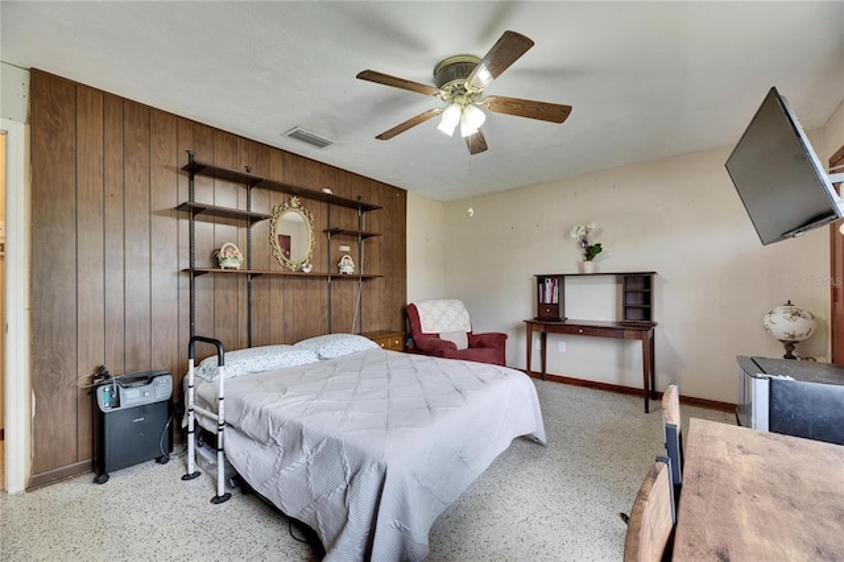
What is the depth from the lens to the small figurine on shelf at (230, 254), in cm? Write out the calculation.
Edges: (214, 255), (242, 255)
Real span parallel to the image plane ~ 22.8 cm
Apparent span = 242 - 214 = 28 px
Focal length ~ 350 px
Depth = focal length * real span / apparent span = 350 * 22.8 / 28 = 285.0 cm
